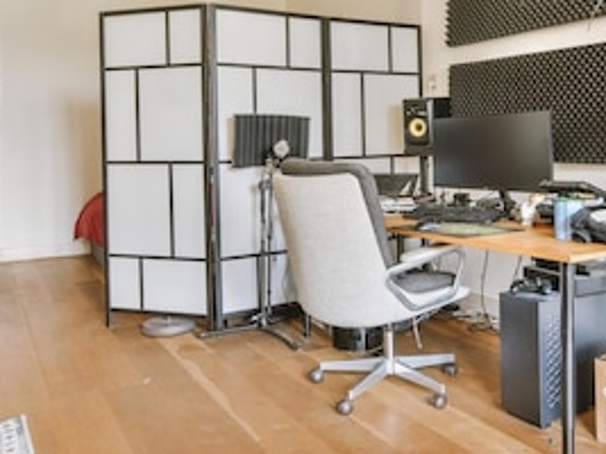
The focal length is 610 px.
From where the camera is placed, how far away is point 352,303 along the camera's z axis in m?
2.49

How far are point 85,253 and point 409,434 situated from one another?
4.76 metres

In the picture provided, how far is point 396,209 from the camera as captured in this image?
3.14 metres

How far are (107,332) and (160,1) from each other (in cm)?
387

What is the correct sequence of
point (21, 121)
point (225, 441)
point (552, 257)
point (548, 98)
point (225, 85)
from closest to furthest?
point (552, 257) < point (225, 441) < point (548, 98) < point (225, 85) < point (21, 121)

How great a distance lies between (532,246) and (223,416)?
4.57 ft

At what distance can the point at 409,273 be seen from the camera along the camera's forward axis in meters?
2.77

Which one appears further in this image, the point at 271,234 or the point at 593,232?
the point at 271,234

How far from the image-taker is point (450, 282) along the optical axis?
2573 millimetres

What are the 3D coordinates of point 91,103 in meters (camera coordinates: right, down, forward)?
(-1.97, -1.22, 6.22)

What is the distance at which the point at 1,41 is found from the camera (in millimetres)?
5842

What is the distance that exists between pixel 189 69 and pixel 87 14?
2.95 metres

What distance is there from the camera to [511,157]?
9.04 feet

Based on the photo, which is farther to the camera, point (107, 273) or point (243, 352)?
point (107, 273)

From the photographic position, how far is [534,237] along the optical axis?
2.21m

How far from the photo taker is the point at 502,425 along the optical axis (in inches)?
91.2

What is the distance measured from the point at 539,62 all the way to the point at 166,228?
7.85 ft

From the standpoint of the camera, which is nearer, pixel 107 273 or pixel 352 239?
pixel 352 239

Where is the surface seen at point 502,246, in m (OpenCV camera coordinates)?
(0.72, 0.07, 2.12)

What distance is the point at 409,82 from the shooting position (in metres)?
4.18

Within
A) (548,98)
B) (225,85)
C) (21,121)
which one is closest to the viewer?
(548,98)

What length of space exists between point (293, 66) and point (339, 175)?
1.75 m

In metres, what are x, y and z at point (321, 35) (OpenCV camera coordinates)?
(0.13, -1.26, 3.93)
